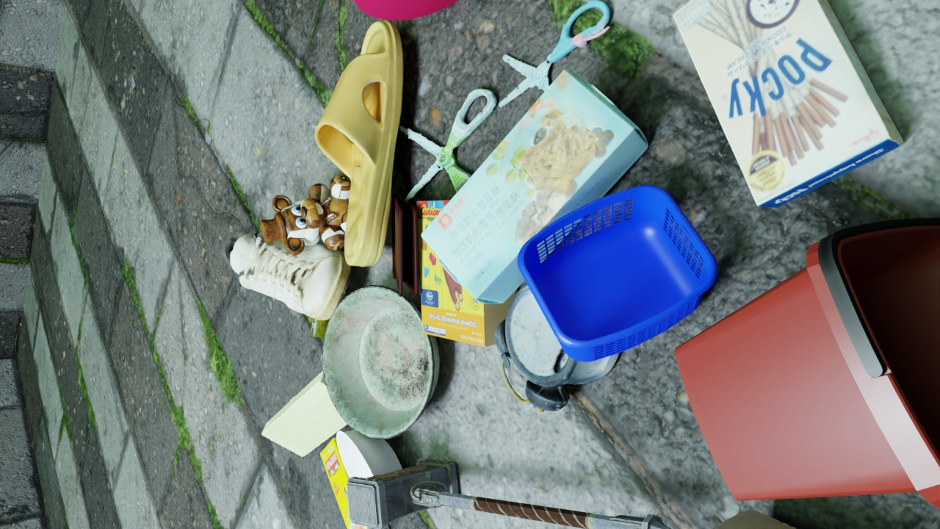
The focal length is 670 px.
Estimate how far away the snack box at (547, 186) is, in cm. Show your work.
Edge pixels: (614, 104), (454, 279)
Real size across the line of sight ≈ 18.2 cm
Apparent size = √((614 − 454)² + (279 − 104)²) = 237 px
Depth = focal length × real size ÷ apparent size = 670 × 18.2 ÷ 237 = 51.5 cm
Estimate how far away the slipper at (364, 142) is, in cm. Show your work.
Edge pixels: (376, 21), (350, 265)
Real size across the line of sight ≈ 26.2 cm
Apparent size = √((376 − 350)² + (265 − 21)²) = 245 px
Depth = focal length × real size ÷ apparent size = 670 × 26.2 ÷ 245 = 71.6 cm
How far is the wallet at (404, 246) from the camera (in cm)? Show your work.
Edge pixels: (403, 200), (403, 295)
Real size across the line of sight ≈ 9.7 cm
Apparent size = 295 − 200 = 95 px
Depth = focal length × real size ÷ apparent size = 670 × 9.7 ÷ 95 = 68.4 cm
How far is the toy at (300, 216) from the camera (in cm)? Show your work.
Edge pixels: (260, 222), (345, 222)
Real size across the line of sight ≈ 9.9 cm
Apparent size = 345 − 260 = 85 px
Depth = focal length × real size ÷ apparent size = 670 × 9.9 ÷ 85 = 78.0 cm
